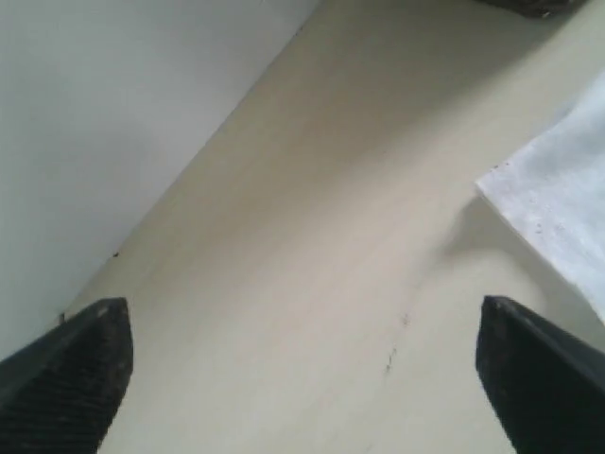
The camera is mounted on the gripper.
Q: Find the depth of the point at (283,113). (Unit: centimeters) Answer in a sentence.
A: Relative to the camera, the point at (283,113) sits at a depth of 46.9 centimeters.
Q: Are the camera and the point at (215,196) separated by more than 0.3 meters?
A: yes
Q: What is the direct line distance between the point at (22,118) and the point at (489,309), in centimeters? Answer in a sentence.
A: The point at (22,118) and the point at (489,309) are 47.9 centimeters apart.
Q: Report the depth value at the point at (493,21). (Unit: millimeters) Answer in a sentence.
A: The point at (493,21) is at a depth of 336 millimeters.
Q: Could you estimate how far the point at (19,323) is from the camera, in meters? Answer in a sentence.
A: The point at (19,323) sits 0.597 meters from the camera.
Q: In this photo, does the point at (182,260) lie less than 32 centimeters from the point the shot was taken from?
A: no
